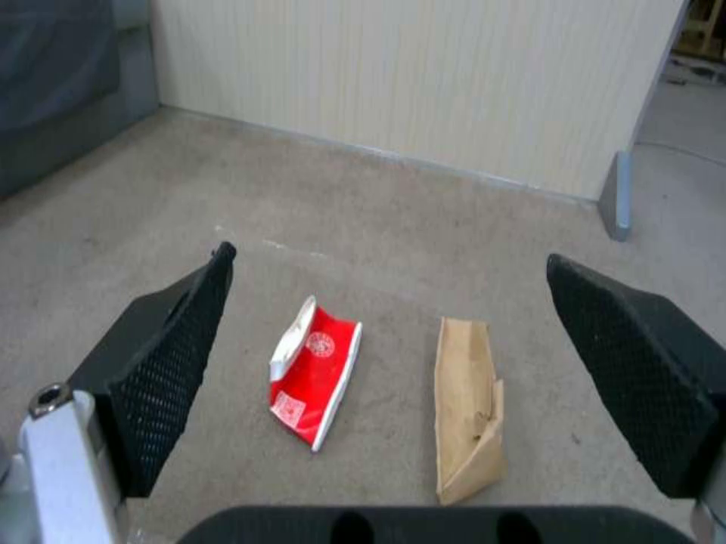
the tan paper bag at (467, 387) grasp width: 7.6cm.
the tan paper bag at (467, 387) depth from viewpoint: 45.6cm.
